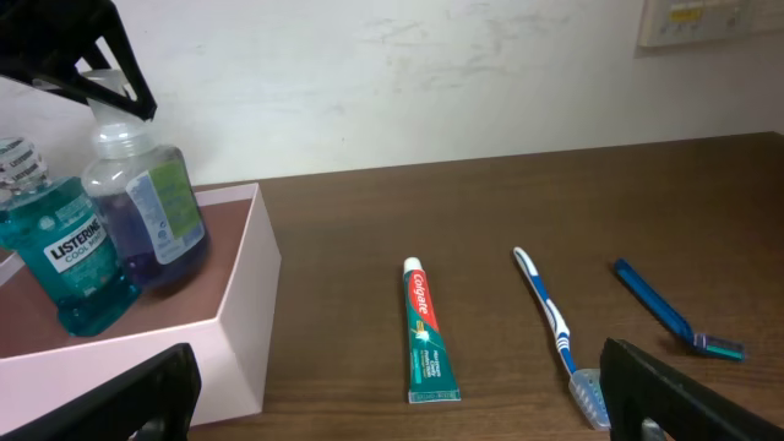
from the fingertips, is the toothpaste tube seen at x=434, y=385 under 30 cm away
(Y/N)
Y.

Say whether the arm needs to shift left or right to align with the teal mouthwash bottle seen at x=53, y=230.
Left.

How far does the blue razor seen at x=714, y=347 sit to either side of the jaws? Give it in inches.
8.8 in to the right.

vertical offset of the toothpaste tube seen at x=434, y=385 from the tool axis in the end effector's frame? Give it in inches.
5.6 in down.

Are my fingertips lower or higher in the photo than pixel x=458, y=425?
Higher.

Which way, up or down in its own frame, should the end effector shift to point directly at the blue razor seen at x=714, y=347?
Down.

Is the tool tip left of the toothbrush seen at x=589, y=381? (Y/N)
Y.

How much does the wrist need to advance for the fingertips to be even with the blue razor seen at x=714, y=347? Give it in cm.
Approximately 14.0 cm.

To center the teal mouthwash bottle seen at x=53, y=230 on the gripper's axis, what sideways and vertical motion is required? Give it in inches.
10.7 in to the left / 2.8 in down.

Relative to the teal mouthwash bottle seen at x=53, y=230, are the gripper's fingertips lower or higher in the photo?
Lower.

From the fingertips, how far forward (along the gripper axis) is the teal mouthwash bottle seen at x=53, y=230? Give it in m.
Approximately 0.212 m.

